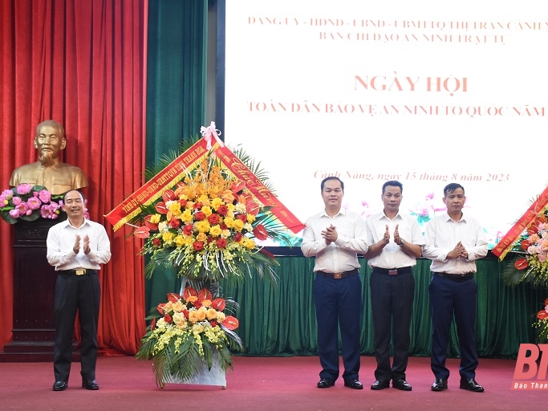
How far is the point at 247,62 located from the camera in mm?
6471

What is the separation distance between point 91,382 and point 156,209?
1128 mm

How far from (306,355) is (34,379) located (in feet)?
7.72

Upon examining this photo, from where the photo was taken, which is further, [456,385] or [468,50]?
[468,50]

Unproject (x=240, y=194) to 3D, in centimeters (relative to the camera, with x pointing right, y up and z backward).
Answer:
(-21, 7, -487)

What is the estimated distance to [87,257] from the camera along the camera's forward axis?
4.70m

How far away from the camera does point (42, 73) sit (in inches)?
256

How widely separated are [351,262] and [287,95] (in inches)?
81.8

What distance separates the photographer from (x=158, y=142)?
6595 mm

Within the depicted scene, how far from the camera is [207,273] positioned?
469 cm

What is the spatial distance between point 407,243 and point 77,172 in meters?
2.87

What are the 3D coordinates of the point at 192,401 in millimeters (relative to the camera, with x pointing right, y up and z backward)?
(-451, -1093, -4258)

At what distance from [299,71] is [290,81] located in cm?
12

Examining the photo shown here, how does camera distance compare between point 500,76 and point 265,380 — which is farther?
point 500,76

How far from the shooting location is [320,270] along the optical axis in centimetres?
490

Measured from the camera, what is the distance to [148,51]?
666cm

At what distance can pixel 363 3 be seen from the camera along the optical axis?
21.2 feet

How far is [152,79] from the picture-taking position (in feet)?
21.8

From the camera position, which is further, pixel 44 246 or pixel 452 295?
pixel 44 246

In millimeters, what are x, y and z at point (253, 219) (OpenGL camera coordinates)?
(-130, -88, -4767)

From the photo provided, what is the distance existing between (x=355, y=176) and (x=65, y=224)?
258 cm
